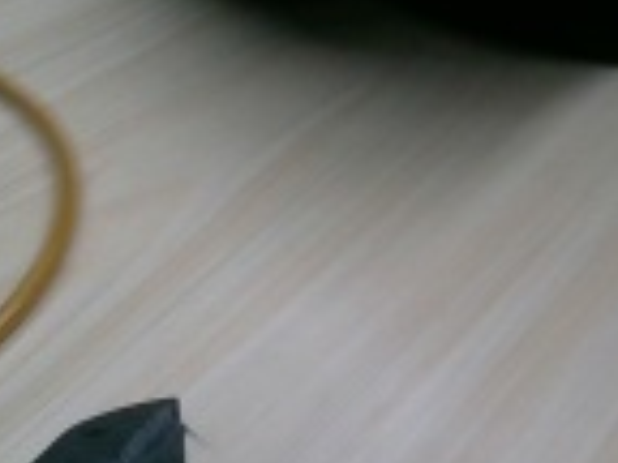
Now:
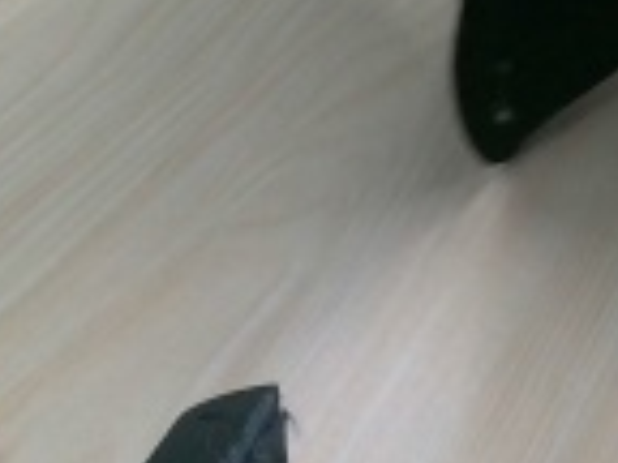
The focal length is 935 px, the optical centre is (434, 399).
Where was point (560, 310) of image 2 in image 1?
[598, 148]
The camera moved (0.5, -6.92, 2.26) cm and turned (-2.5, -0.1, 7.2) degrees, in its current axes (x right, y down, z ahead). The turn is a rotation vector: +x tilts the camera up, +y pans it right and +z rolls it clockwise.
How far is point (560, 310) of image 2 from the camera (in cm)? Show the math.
Match in image 1: (598, 148)
Lens distortion: small
With the camera's turn undone = (598, 148) rotated by (2.5, 0.1, -7.2) degrees = (566, 85)
Disparity in y = 85 − 310 = -225 px
Pixels from centre = 85 − 399 = -314 px
Depth = (focal length × move down − pixels from centre × move ahead) ÷ disparity = (935 × (-6.92) − (-314) × 2.26) ÷ (-225) = (-6470.2 − (-709.64)) ÷ (-225) = -5760.56 ÷ (-225) = 25.6 cm
